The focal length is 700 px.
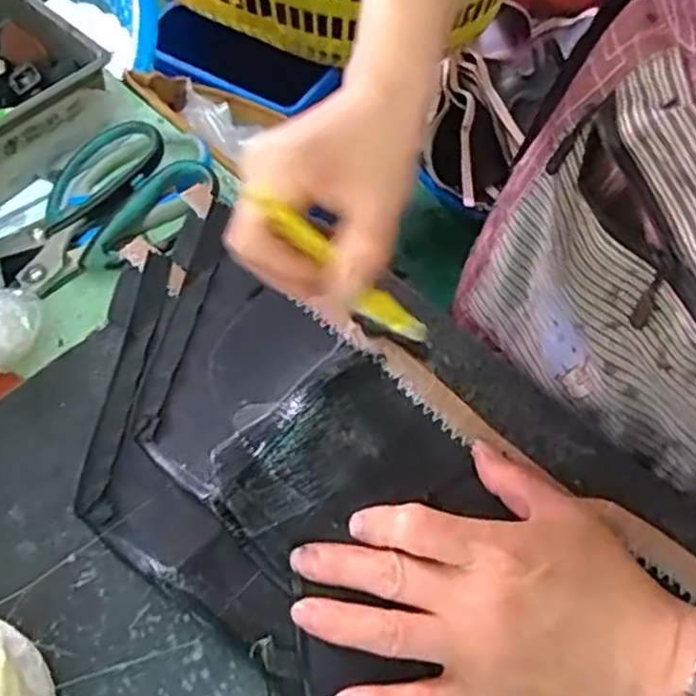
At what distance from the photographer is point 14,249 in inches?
16.57

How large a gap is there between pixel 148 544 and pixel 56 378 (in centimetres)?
10.8

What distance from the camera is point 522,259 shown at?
39.4cm

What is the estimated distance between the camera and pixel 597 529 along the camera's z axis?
0.299 metres

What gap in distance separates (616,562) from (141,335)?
0.818ft

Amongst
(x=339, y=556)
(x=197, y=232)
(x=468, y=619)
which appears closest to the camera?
(x=468, y=619)

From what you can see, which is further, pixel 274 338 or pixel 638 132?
pixel 274 338

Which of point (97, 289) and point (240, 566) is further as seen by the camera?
point (97, 289)

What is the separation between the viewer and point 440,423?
0.349m

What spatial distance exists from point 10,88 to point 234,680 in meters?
0.405

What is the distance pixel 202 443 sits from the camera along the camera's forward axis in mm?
325

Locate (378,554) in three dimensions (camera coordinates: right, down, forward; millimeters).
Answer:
(12, 86, 292)

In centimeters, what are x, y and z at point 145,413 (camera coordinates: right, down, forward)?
(-9.9, 3.2, 33.8)

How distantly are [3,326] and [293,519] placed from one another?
0.182 metres

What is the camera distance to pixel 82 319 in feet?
1.338

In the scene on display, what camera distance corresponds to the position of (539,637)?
0.264 meters

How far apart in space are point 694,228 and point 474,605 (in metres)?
0.168

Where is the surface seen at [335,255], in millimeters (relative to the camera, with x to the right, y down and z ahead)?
(-5, -37, 280)

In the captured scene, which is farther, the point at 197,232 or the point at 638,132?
the point at 197,232

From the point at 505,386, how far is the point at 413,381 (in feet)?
0.163

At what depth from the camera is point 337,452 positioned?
331 millimetres

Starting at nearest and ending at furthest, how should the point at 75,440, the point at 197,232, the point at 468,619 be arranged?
the point at 468,619 → the point at 75,440 → the point at 197,232

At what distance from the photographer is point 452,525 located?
28.0cm
